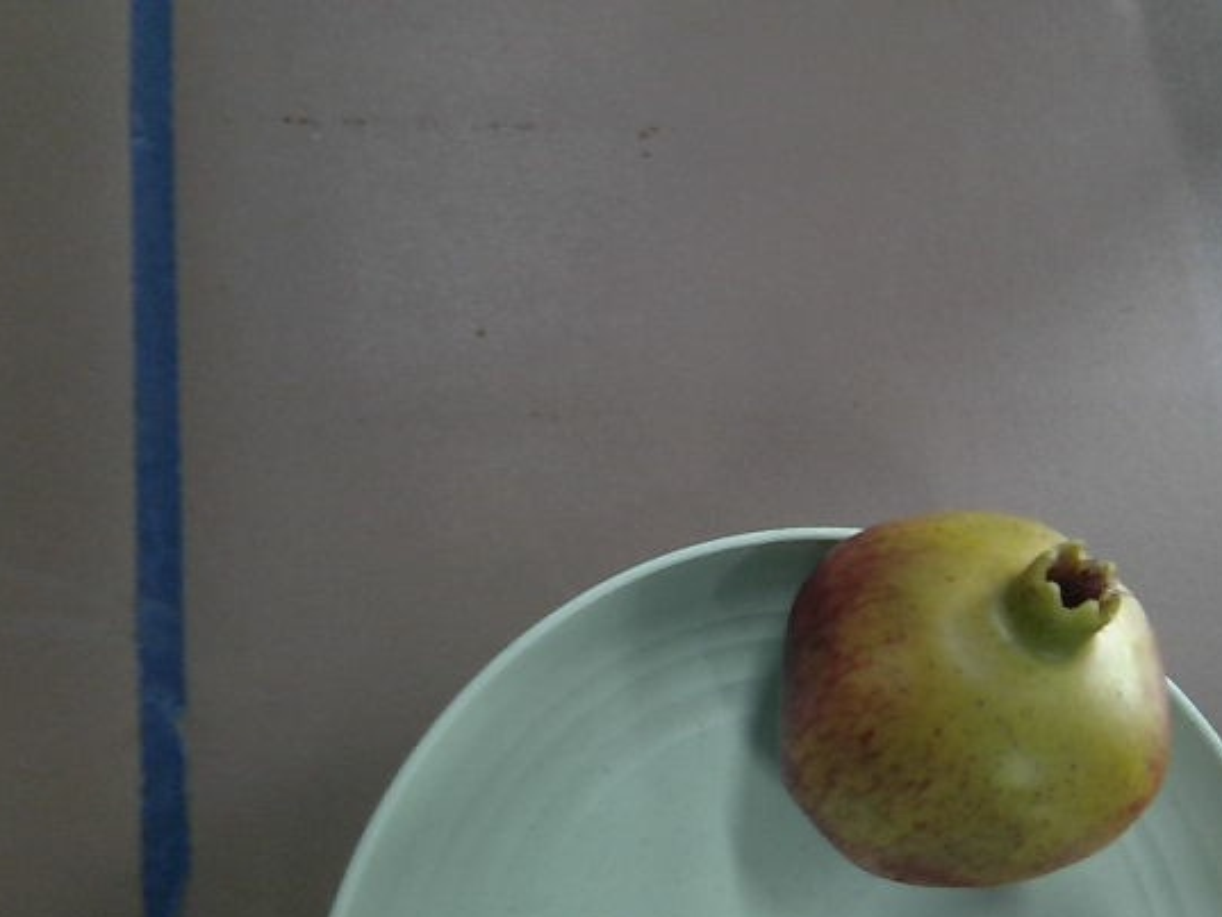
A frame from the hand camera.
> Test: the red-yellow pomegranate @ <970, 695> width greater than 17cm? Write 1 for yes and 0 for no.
0
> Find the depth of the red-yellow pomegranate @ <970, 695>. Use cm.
19.7cm
